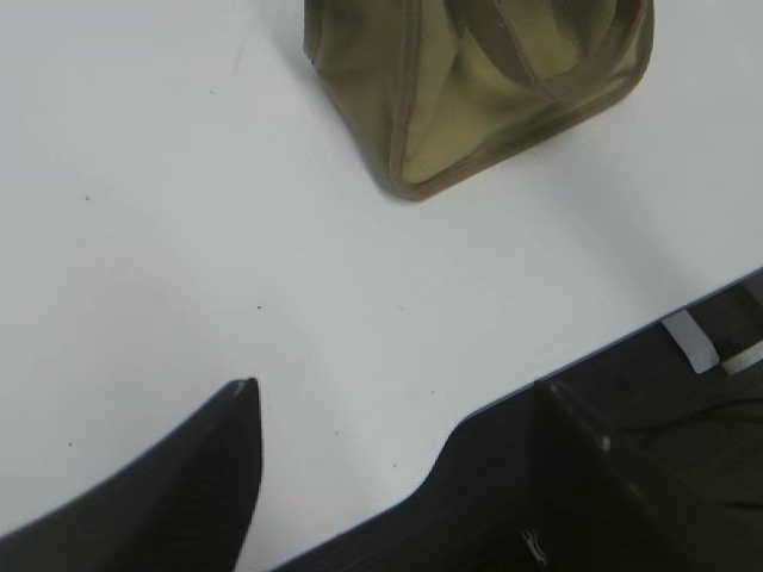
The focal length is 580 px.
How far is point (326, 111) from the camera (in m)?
0.415
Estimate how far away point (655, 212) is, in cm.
38.6
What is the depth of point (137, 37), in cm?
44.2
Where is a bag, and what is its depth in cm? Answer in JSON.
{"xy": [446, 86], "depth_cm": 31.0}
